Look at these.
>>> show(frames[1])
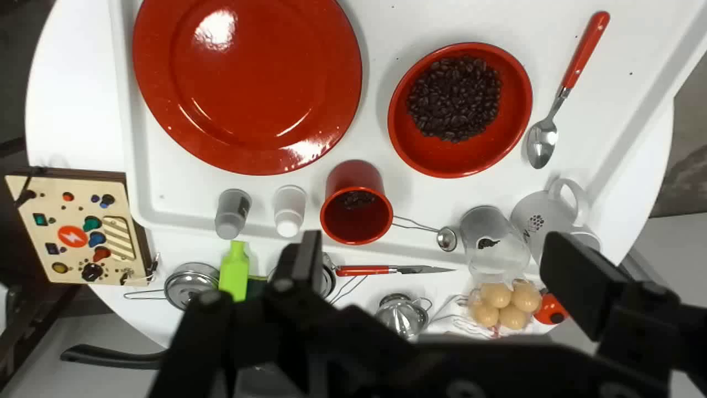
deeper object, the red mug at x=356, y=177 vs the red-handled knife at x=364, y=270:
the red-handled knife
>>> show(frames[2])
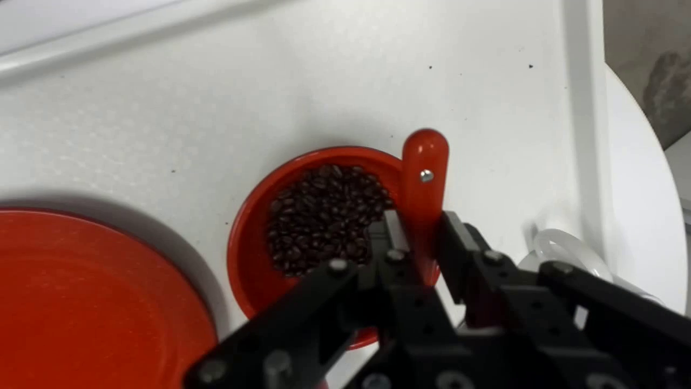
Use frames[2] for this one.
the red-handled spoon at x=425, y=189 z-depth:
15.6 centimeters
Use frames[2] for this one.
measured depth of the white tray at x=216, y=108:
29.5 centimeters
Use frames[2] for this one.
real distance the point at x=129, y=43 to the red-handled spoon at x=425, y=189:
22.3 centimeters
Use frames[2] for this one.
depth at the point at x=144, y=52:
27.1 centimeters
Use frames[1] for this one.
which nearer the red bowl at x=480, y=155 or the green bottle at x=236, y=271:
the red bowl
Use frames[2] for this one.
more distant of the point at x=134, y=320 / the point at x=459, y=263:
the point at x=134, y=320
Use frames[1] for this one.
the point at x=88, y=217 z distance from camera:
54.4 centimeters
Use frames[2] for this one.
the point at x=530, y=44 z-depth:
33.9 centimeters
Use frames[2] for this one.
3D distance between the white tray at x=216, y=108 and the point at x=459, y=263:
22.5 centimeters
